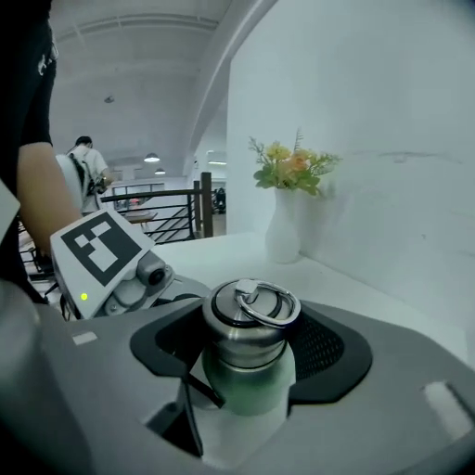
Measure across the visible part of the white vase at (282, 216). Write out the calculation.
Physical size ≈ 19.8 cm
Edges: (282, 189), (282, 263)
Size in the image = 263 - 189 = 74 px
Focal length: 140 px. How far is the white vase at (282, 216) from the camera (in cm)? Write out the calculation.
Distance from the camera = focal length * physical size / size in the image = 140 * 19.8 / 74 = 37.5 cm
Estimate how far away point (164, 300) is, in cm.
12.1
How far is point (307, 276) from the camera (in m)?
0.320
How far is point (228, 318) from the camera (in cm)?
6.7
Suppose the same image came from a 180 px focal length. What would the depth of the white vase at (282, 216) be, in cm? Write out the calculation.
Distance from the camera = focal length * physical size / size in the image = 180 * 19.8 / 74 = 48.2 cm
